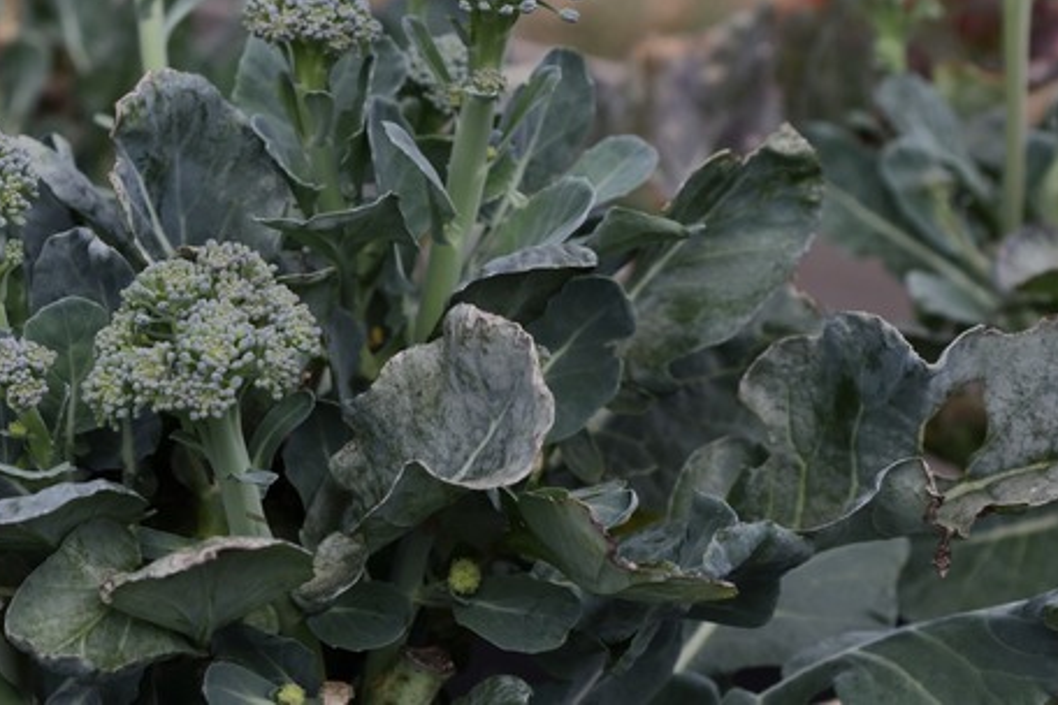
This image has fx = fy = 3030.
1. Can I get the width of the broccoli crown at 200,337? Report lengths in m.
0.059
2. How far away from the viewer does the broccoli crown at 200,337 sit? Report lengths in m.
0.763
